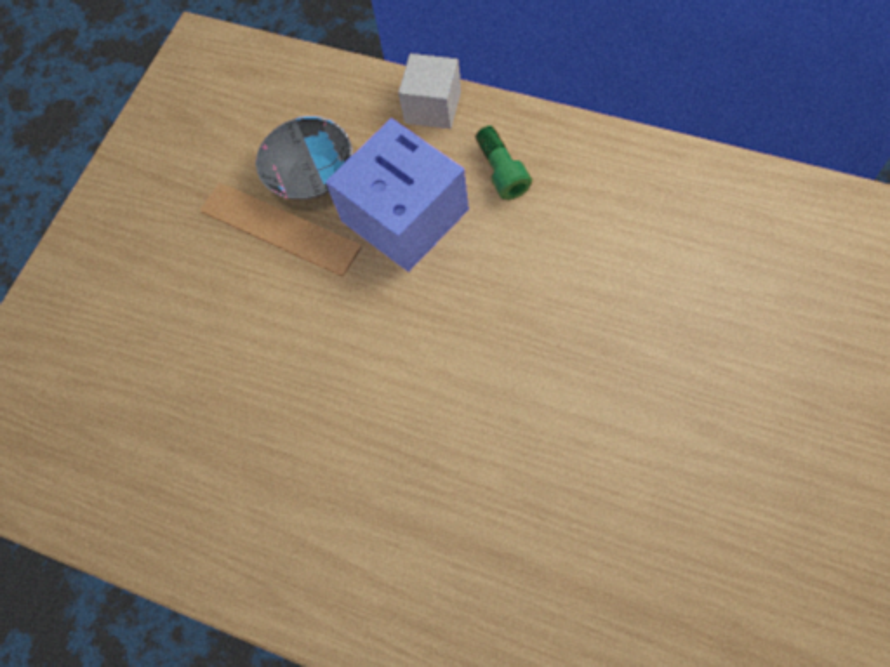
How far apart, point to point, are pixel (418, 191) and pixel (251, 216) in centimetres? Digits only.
16.4

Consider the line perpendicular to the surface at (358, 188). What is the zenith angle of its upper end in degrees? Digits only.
0

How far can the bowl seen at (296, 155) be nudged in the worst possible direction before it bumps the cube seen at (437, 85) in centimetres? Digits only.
5.5

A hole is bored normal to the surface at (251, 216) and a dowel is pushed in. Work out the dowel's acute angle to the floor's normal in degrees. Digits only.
0

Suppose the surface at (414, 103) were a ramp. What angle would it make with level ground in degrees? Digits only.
89

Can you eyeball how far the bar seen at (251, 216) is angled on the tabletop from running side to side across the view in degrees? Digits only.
28

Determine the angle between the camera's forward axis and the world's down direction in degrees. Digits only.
24

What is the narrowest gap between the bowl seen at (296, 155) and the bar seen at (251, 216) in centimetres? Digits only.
1.4

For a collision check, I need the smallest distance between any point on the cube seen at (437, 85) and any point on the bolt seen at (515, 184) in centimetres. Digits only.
3.0

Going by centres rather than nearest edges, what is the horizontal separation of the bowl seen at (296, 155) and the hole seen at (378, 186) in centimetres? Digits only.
8.9

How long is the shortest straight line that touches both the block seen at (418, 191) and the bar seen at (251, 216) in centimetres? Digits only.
0.7

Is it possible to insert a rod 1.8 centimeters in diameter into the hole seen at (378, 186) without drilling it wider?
Nope.

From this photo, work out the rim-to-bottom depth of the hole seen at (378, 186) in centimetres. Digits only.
0.4

